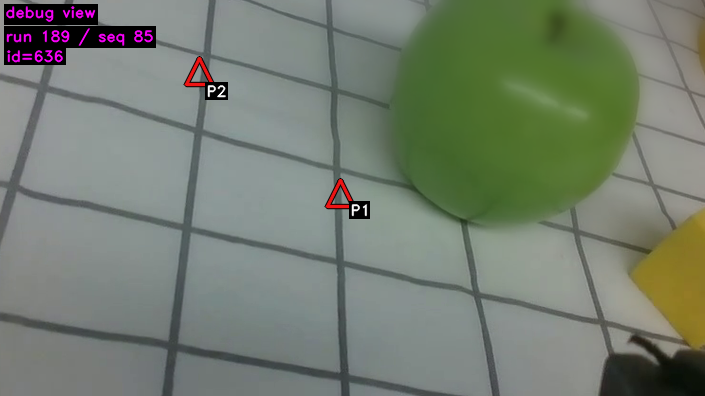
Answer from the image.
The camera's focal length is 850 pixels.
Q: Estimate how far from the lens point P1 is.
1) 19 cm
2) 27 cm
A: 2
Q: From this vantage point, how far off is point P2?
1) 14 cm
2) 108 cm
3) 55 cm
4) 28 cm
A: 4
